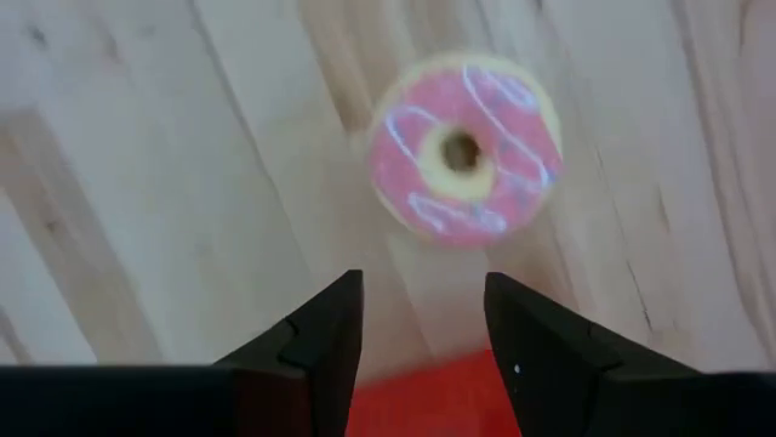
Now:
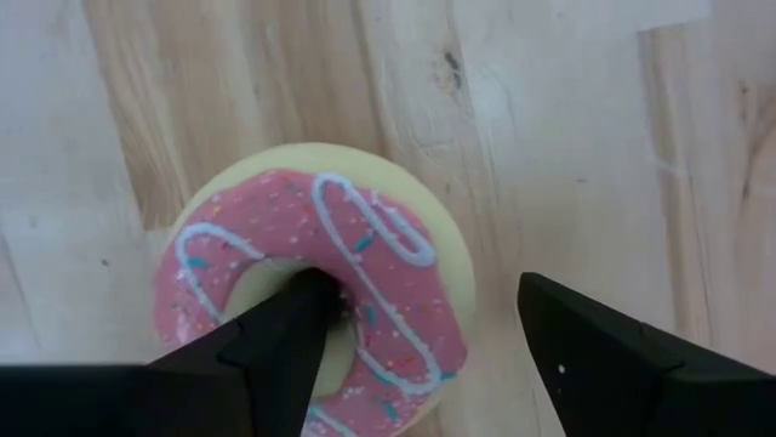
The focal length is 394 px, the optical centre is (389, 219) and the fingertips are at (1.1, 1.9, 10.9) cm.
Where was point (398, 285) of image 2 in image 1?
[518, 122]
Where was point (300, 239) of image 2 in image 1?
[458, 107]
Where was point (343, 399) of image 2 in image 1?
[494, 199]
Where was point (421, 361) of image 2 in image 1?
[537, 167]
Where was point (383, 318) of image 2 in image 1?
[510, 146]
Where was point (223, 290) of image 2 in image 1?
[417, 144]
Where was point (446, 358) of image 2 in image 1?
[550, 165]
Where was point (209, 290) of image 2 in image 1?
[408, 145]
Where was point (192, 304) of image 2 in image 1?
[400, 154]
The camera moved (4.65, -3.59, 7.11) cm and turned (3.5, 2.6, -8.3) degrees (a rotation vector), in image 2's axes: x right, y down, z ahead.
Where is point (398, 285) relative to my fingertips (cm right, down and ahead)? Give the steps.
In image 1: (518, 122)
Lens distortion: small
With the camera's turn undone = (518, 122) rotated by (-3.5, -2.6, 8.3) degrees = (508, 166)
Disparity in y = 166 - 285 = -119 px
Pixels from centre = 166 - 219 = -53 px
Depth = (focal length · move down - pixels from centre · move ahead) / disparity = (394 · (-3.59) - (-53) · 7.11) / (-119) = (-1414.46 - (-376.83)) / (-119) = -1037.63 / (-119) = 8.7 cm
Right of the camera = (x - centre x) · depth / focal length = (398 - 389) · 8.7 / 394 = 0.2 cm
Down from the camera = (y - centre y) · depth / focal length = (285 - 219) · 8.7 / 394 = 1.5 cm
Offset = (right, down, depth) - fingertips = (0.2, 1.5, 8.7) - (1.1, 1.9, 10.9) = (-0.9, -0.4, -2.2) cm
Is that point where the fingertips would close? maybe
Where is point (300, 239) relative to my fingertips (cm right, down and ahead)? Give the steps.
In image 1: (458, 107)
Lens distortion: small
With the camera's turn undone = (458, 107) rotated by (-3.5, -2.6, 8.3) degrees = (452, 143)
Disparity in x = 452 - 300 = 152 px
Pixels from centre = 452 - 389 = 63 px
Depth = (focal length · move right - pixels from centre · move ahead) / disparity = (394 · 4.65 - 63 · 7.11) / 152 = (1832.1 - 447.93) / 152 = 1384.17 / 152 = 9.1 cm
Right of the camera = (x - centre x) · depth / focal length = (300 - 389) · 9.1 / 394 = -2.1 cm
Down from the camera = (y - centre y) · depth / focal length = (239 - 219) · 9.1 / 394 = 0.5 cm
Offset = (right, down, depth) - fingertips = (-2.1, 0.5, 9.1) - (1.1, 1.9, 10.9) = (-3.2, -1.4, -1.8) cm
Is that point where the fingertips would close? no
